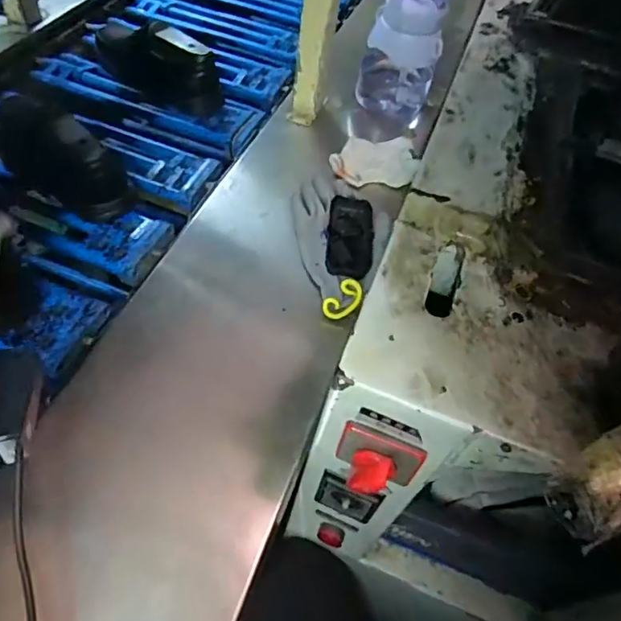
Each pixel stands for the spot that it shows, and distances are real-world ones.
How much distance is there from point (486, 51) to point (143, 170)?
484 mm

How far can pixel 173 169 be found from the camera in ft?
2.342

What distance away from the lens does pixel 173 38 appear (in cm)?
75.4

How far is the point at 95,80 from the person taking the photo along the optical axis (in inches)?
31.82

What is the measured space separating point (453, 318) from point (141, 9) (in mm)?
953

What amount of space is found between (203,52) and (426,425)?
0.648 metres

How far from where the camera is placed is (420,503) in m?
0.664

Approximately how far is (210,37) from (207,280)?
0.611 m

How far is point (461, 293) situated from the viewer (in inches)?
15.97

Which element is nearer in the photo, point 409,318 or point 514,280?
point 409,318

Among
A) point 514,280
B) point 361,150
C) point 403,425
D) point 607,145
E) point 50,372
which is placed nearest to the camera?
point 403,425

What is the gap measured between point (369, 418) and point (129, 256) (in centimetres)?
38.3

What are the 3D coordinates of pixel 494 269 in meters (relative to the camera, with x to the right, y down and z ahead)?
(0.147, -0.033, 0.425)

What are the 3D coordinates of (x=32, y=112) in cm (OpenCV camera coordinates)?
(-45.4, -32.4, 80.8)

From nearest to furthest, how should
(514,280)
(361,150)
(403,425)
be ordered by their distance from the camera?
(403,425), (514,280), (361,150)

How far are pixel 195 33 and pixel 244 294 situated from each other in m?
0.638

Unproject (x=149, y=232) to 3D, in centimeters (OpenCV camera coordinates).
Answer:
(-20.6, -10.0, 64.8)

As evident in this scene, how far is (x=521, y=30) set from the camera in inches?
27.67

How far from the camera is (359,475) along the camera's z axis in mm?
394

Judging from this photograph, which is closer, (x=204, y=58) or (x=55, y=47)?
(x=204, y=58)

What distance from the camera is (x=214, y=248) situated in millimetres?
602

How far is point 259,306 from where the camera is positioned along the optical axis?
56.9cm

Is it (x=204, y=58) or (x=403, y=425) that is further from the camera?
(x=204, y=58)
